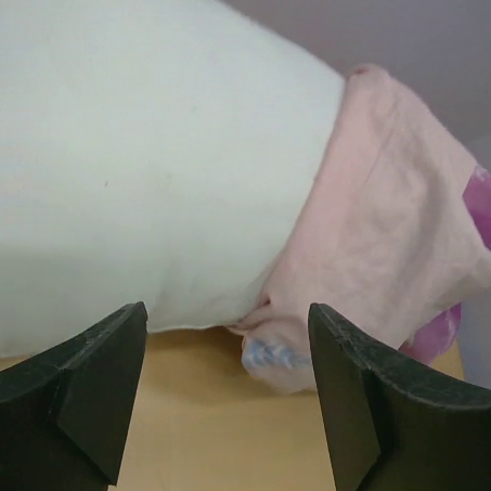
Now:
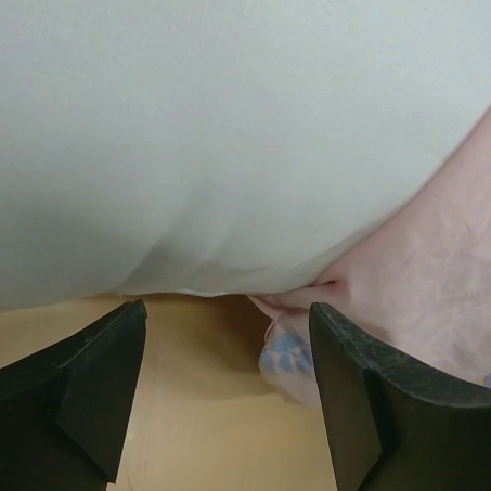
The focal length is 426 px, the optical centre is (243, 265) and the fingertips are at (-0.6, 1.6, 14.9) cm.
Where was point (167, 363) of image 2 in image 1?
[176, 385]
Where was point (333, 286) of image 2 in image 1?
[268, 305]
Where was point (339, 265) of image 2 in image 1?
[265, 289]
